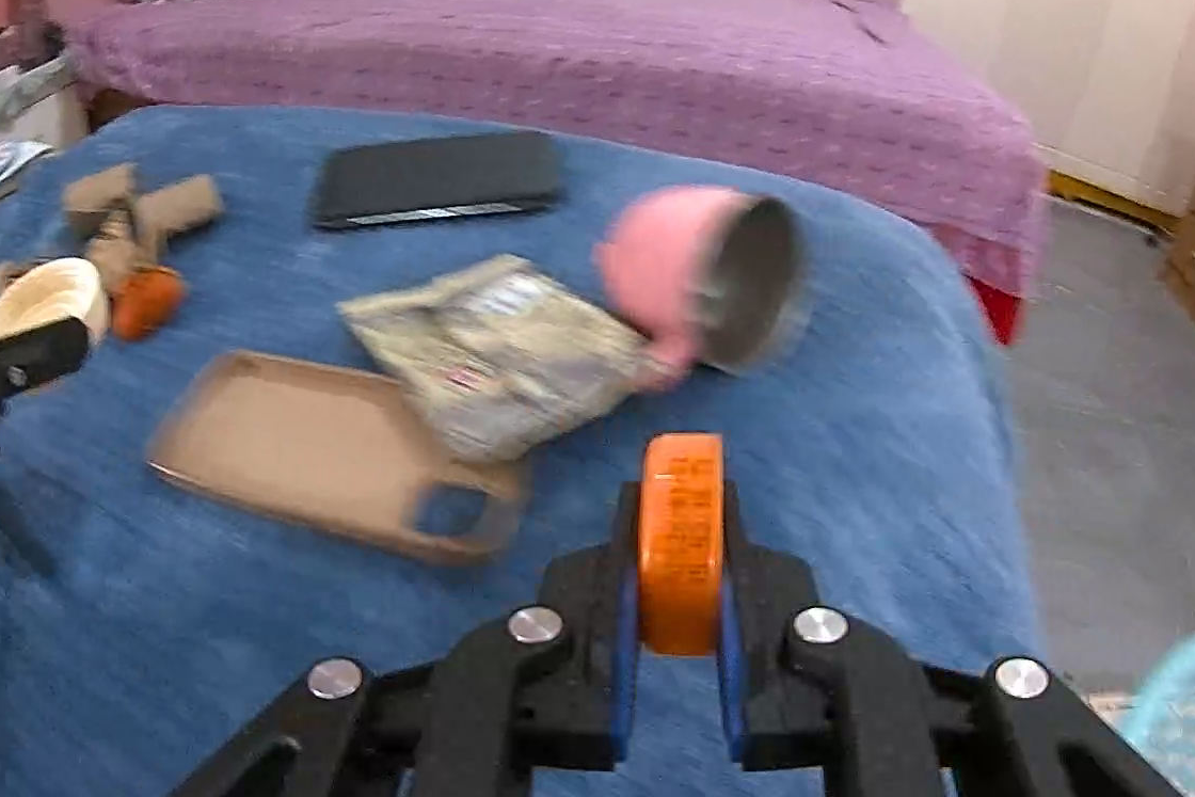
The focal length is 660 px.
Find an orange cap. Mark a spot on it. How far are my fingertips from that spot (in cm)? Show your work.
Where the fingertips would meet: at (678, 510), depth ≈ 12.9 cm
Orange cap: at (683, 546), depth ≈ 9.2 cm
Ahead = object depth − fingertip depth = 9.2 − 12.9 = -3.7 cm
Right of the fingertips ≈ 0.0 cm
Down from the fingertips ≈ -0.5 cm
Distance = √(ahead² + right² + down²) = √((-3.7)² + 0.0² + (-0.5)²) = 3.7 cm
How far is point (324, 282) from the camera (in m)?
0.31
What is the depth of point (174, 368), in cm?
23.9
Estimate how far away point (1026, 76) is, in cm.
201.6
